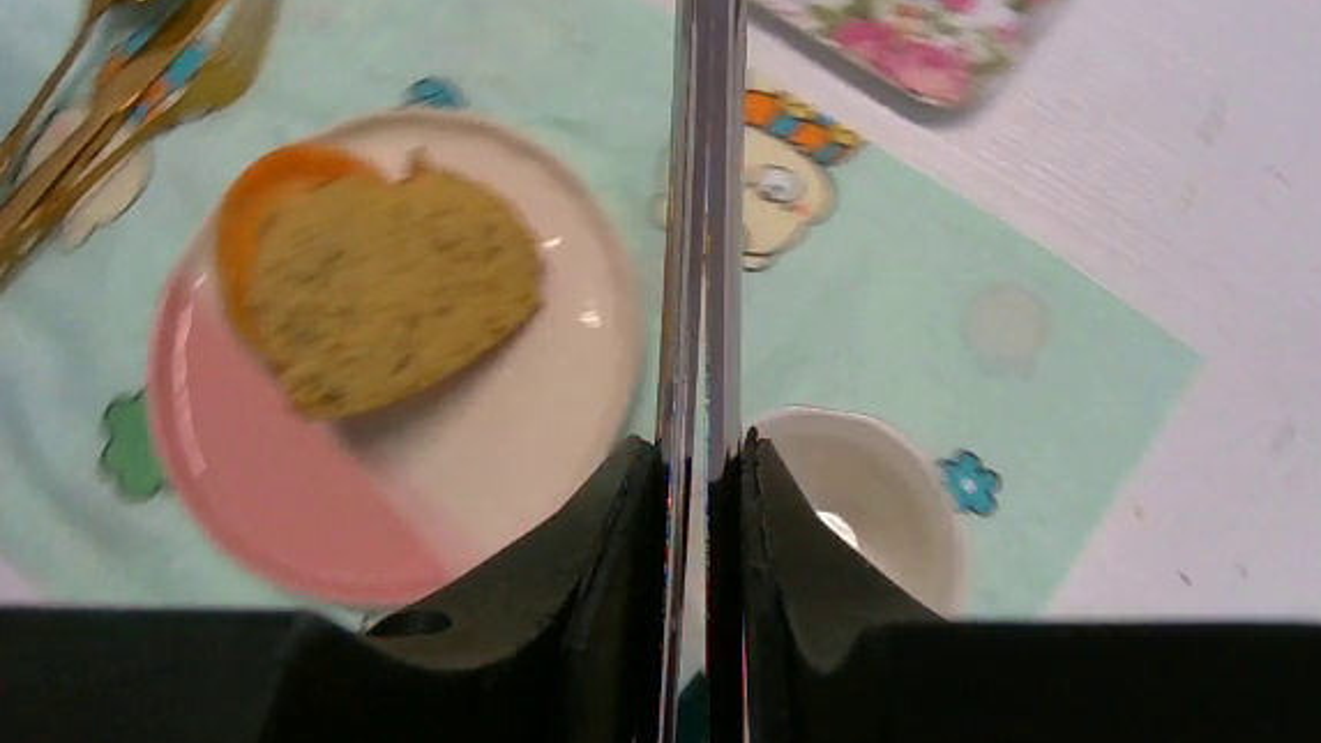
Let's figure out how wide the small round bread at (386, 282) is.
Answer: 4.2 inches
